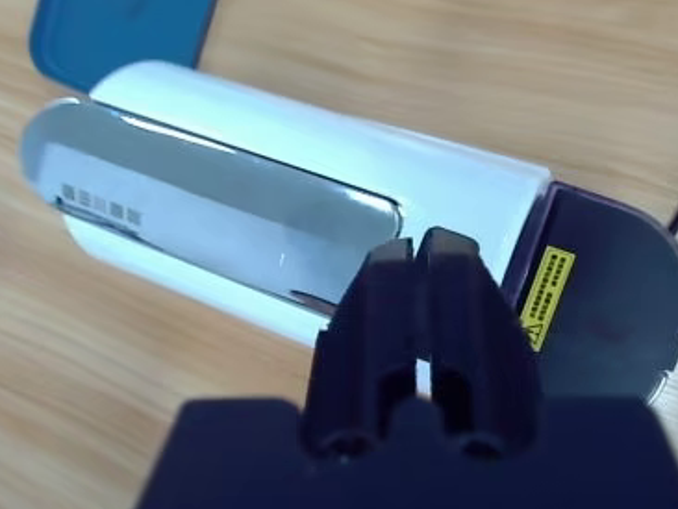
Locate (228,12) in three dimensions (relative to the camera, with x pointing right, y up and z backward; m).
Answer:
(-0.088, 0.198, -0.472)

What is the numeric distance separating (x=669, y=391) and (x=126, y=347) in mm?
454

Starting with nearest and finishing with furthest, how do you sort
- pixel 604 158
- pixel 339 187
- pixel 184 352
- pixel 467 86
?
pixel 339 187, pixel 604 158, pixel 467 86, pixel 184 352

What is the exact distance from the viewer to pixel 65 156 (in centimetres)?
24.2

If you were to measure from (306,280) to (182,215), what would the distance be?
0.187ft

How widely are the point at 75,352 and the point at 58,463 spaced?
0.11m

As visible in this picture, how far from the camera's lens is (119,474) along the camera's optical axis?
0.54m

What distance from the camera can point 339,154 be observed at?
215 mm

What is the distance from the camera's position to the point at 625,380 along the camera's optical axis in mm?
214

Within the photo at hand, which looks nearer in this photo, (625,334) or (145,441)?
(625,334)

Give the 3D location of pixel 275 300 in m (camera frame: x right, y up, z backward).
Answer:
(-0.024, -0.018, -0.219)

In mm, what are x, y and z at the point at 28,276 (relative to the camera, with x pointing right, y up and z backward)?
(-292, -22, -569)

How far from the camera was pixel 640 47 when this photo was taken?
1.151 ft

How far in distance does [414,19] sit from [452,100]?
0.07 metres

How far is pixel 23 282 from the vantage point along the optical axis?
571mm

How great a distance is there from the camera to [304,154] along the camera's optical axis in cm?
21.6

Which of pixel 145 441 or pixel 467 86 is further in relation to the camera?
pixel 145 441

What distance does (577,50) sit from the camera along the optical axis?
1.204ft

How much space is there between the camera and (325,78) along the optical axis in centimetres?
44.2

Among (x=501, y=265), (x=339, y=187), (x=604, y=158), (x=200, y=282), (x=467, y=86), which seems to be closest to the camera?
(x=501, y=265)

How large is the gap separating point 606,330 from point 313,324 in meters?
0.12

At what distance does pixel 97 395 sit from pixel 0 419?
127 millimetres

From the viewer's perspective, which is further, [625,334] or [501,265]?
[625,334]
